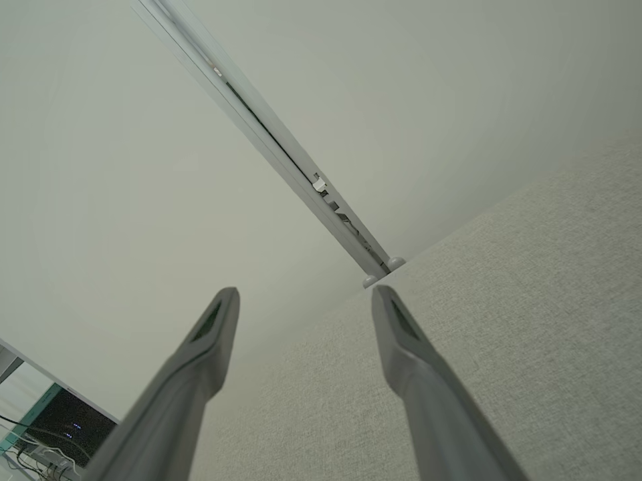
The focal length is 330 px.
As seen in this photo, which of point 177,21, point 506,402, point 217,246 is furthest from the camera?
point 217,246

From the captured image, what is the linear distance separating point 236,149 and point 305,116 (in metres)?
0.15

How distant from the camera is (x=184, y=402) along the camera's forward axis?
6.5cm

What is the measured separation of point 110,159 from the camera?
686mm

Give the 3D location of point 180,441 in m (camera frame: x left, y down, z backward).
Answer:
(0.027, 0.039, -0.059)

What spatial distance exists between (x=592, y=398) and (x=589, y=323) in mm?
56

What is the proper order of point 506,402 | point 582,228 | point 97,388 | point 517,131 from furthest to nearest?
point 97,388
point 517,131
point 582,228
point 506,402

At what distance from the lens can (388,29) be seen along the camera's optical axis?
0.59 meters

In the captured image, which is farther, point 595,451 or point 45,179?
point 45,179

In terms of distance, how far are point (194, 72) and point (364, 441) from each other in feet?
2.16

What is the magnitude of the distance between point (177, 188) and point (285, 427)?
1.836ft

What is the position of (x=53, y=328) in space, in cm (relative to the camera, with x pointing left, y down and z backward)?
(75.8, 24.7, -86.3)

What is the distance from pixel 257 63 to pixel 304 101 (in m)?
0.11

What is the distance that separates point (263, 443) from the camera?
1.106 feet

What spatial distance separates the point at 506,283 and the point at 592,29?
1.845ft

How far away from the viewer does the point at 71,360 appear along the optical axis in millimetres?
909

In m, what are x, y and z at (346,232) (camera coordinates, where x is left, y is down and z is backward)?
(-0.054, -0.017, -0.745)

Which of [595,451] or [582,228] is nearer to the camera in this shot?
[595,451]

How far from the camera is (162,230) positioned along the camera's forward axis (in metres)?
0.74

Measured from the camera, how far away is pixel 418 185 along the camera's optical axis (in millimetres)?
702

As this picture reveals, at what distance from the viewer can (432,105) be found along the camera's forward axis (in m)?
0.64

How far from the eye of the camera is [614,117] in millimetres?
634

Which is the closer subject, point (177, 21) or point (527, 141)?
point (177, 21)
